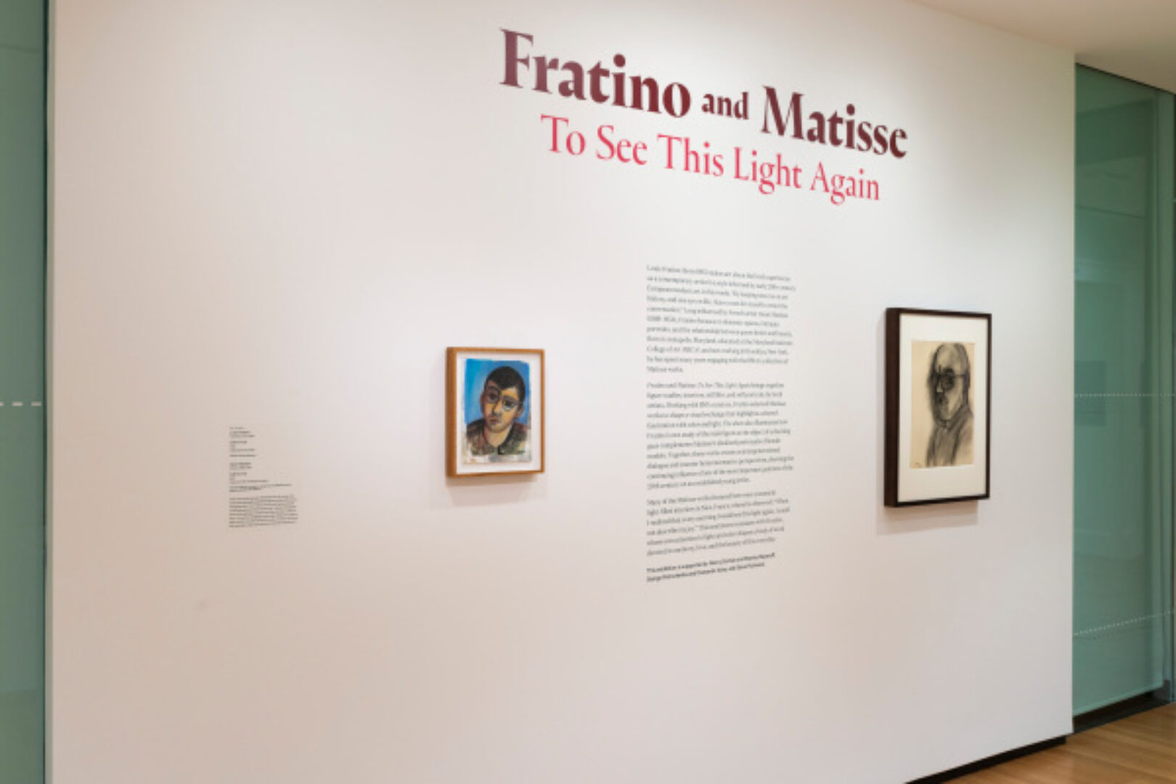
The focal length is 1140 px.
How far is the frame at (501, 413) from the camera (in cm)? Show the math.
Opposite edges: (495, 348), (495, 474)
Physical size ≈ 36.2 cm
Size in pixels = 474 - 348 = 126 px
Depth = focal length × physical size / size in pixels = 1140 × 36.2 / 126 = 327.5 cm
